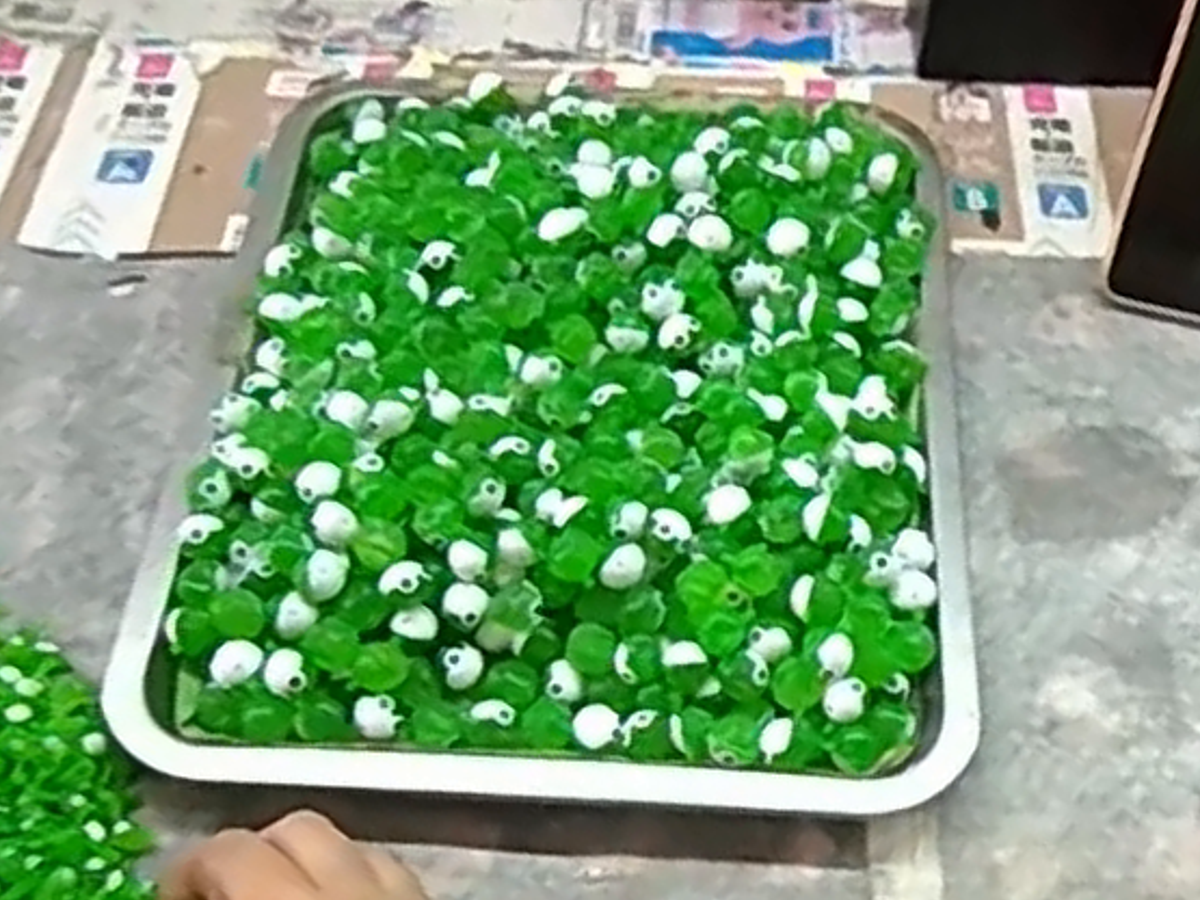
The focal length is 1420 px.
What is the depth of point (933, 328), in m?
0.472
